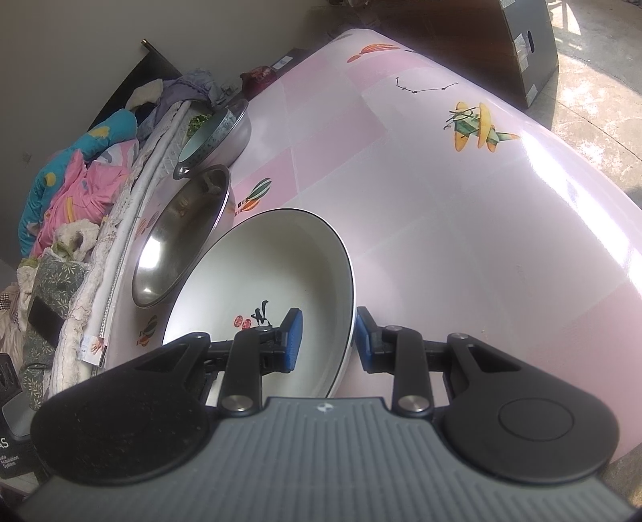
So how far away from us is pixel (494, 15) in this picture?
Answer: 53.7 cm.
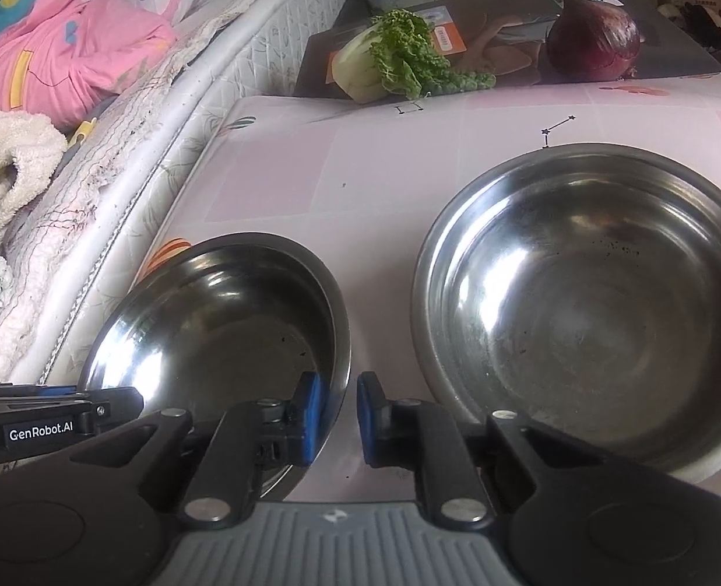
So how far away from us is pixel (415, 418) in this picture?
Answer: 9.4 cm.
